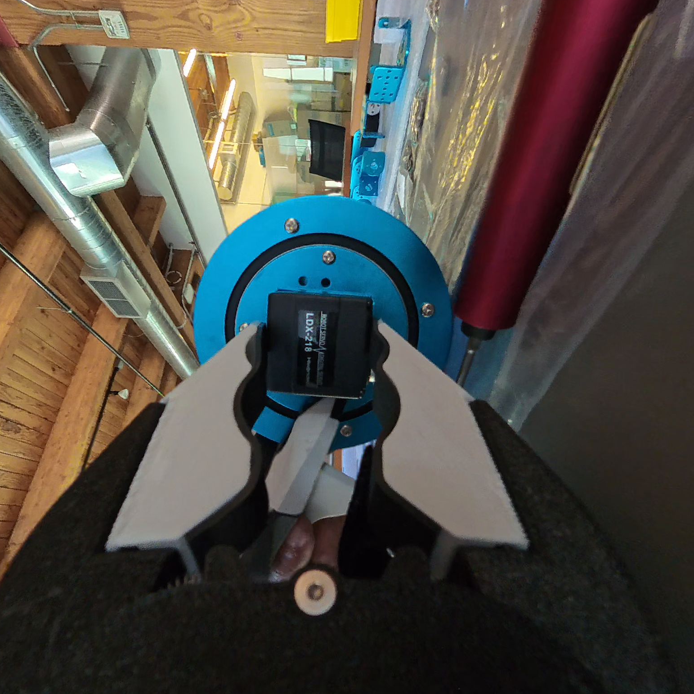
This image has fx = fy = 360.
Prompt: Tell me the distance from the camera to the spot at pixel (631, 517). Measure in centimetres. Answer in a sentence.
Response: The spot at pixel (631, 517) sits about 7.0 centimeters away.

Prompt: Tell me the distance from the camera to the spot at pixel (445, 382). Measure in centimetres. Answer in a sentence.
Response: The spot at pixel (445, 382) sits about 10.2 centimeters away.

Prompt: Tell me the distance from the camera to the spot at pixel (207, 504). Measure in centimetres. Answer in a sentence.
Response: The spot at pixel (207, 504) sits about 6.5 centimeters away.

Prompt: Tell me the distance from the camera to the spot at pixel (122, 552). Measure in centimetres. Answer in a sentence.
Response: The spot at pixel (122, 552) sits about 5.6 centimeters away.

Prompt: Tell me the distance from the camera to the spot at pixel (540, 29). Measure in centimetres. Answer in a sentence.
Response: The spot at pixel (540, 29) sits about 8.0 centimeters away.

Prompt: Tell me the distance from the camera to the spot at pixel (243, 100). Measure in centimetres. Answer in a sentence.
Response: The spot at pixel (243, 100) sits about 415.5 centimeters away.

